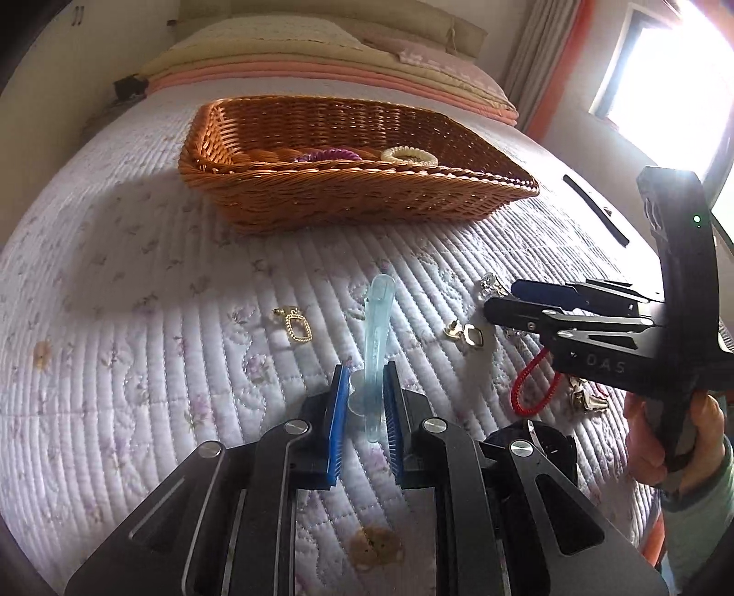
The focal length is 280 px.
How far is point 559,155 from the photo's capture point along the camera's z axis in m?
1.47

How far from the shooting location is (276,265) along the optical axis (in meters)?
0.16

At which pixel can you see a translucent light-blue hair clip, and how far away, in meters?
(376, 321), 0.149 meters

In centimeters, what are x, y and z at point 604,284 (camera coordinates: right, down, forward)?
(17.3, -1.4, 15.1)

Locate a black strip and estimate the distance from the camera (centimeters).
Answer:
[597,211], 51.9 centimeters

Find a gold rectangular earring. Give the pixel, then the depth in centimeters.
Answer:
(297, 325), 14.2 centimeters

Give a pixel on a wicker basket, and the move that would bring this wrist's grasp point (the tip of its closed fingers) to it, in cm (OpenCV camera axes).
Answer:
(348, 201), offset (-1.1, -9.8, 3.7)

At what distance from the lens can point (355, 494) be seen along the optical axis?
96 mm

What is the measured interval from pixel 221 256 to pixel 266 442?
128 mm

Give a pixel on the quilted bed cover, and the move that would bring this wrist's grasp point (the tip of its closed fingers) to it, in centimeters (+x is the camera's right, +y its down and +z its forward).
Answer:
(138, 321), offset (-12.4, -2.5, -1.4)

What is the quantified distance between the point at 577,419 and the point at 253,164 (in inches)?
9.57

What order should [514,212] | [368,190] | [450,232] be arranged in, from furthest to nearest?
1. [514,212]
2. [450,232]
3. [368,190]

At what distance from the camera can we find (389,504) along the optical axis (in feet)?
0.32

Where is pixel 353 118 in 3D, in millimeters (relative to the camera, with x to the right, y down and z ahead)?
(-14, -202, 260)

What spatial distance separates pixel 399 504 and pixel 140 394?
126mm

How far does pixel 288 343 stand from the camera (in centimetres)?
13.4

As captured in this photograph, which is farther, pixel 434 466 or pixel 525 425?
pixel 525 425

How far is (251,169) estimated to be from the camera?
0.11m

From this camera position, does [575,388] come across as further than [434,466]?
Yes

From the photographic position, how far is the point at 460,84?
0.97m

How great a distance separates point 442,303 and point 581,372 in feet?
0.31

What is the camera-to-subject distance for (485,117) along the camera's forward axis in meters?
1.08
